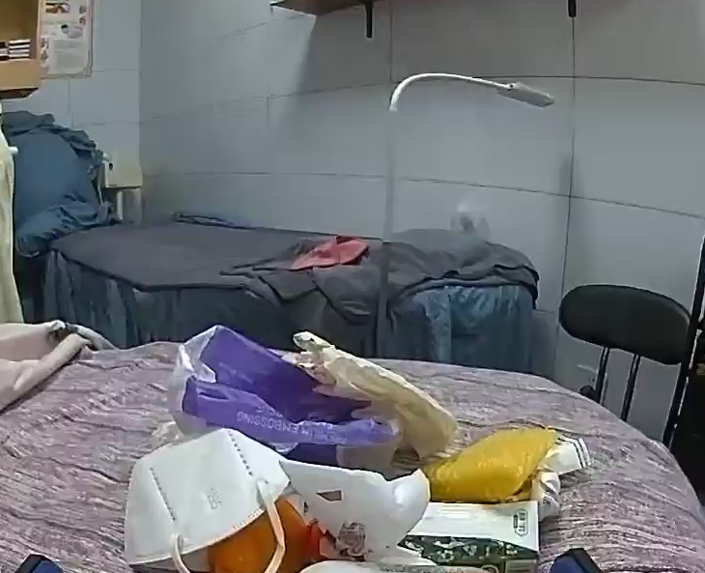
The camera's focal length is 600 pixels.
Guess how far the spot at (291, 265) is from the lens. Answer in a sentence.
Its depth is about 111 centimeters.
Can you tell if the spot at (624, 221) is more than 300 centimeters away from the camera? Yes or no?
No.
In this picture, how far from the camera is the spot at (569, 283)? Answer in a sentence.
I'd say 140 centimeters.
